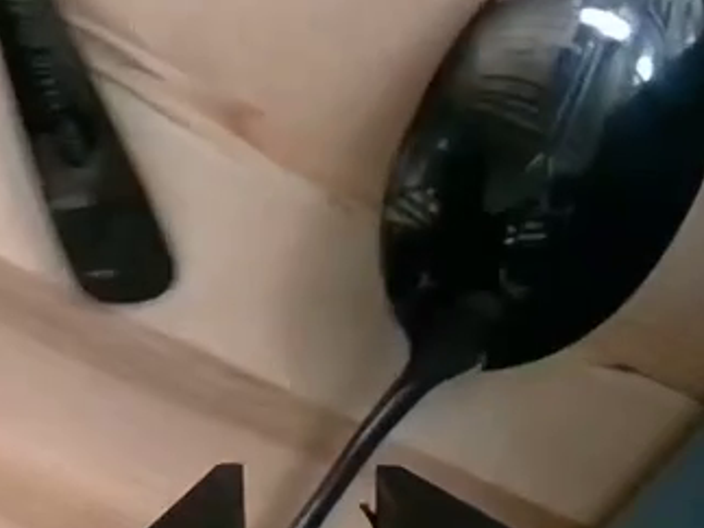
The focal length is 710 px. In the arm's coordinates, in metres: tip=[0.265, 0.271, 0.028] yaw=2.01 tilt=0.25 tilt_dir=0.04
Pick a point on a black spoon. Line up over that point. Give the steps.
Black spoon: pixel (554, 158)
Where the gripper would land: (323, 367)
Gap right in the picture ≈ 0.031 m
Gap up in the picture ≈ 0.045 m
Picture right, in the arm's axes = (cos(yaw), sin(yaw)) = (cos(2.01), sin(2.01)) = (-0.425, 0.905)
Picture up, in the arm's axes = (-sin(yaw), cos(yaw)) = (-0.905, -0.425)
Move = gap right × picture right + gap up × picture up = 0.031 × (-0.425, 0.905) + 0.045 × (-0.905, -0.425) = (-0.054, 0.009) m
Goal = tip + move = (0.265, 0.271) + (-0.054, 0.009) = (0.211, 0.280) m
Distance to move = √((-0.054)² + 0.009²) = 0.055 m
Lined up before the move (within 0.02 m)? 0.055 ≥ 0.02, so no
